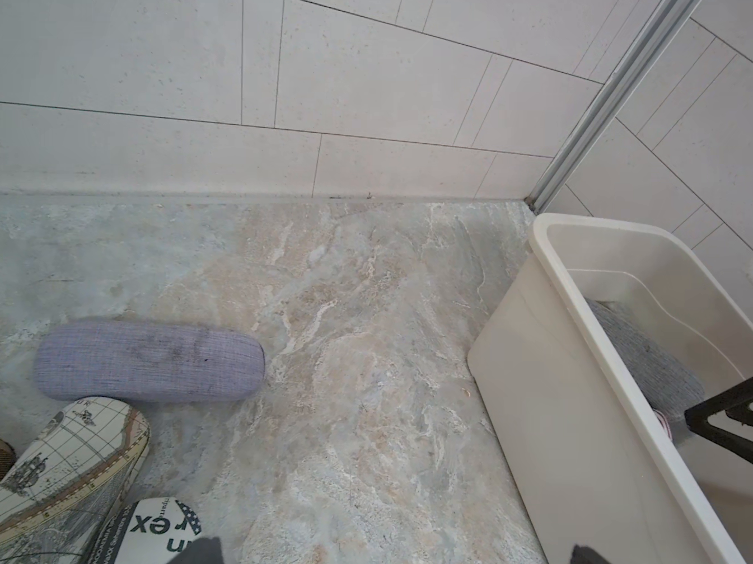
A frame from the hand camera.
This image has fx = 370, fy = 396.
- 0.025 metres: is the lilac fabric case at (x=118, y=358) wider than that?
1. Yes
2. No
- 1
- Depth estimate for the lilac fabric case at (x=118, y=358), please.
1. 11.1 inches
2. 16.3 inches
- 1
